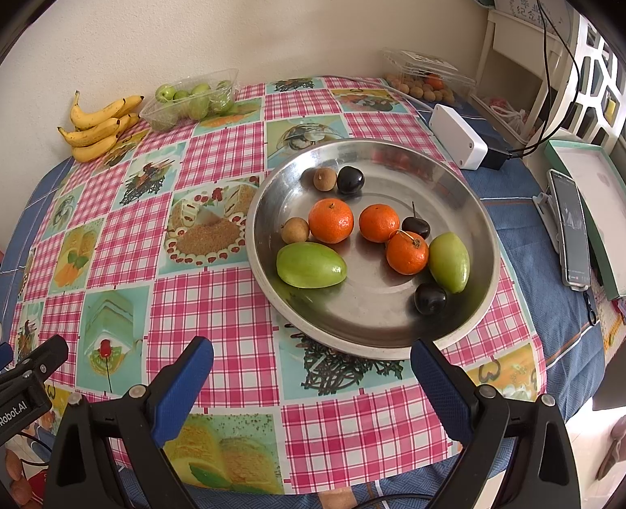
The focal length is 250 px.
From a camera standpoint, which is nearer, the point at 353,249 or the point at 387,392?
the point at 387,392

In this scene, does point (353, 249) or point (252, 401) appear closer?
point (252, 401)

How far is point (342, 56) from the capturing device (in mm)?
417

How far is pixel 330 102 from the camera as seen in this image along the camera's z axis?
0.372 meters

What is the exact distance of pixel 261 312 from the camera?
20.2 centimetres

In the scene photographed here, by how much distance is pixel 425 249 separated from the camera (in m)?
0.193

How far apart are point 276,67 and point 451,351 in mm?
580

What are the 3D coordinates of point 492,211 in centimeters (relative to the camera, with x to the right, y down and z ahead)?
(22.5, -5.8, 25.3)

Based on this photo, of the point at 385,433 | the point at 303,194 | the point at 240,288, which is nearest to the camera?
the point at 385,433

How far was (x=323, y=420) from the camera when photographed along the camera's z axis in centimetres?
15.3

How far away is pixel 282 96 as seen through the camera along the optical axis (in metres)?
0.404

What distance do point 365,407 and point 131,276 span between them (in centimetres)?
26.6

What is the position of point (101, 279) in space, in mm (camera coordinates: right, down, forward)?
(-257, 26, 221)

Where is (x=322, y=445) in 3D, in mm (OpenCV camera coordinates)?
(7, 137, 141)

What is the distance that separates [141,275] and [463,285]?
31.5cm

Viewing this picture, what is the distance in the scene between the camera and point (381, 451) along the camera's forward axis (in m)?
0.136

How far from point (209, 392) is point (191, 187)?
0.239 meters

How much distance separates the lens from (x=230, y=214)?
257 millimetres

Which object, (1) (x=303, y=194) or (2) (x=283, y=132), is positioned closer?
(1) (x=303, y=194)

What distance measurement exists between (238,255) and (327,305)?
0.098 m

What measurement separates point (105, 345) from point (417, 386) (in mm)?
302

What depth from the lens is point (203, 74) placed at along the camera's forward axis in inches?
15.75

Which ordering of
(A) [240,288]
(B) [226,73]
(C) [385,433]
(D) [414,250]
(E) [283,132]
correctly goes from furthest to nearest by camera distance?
(B) [226,73] → (E) [283,132] → (A) [240,288] → (D) [414,250] → (C) [385,433]
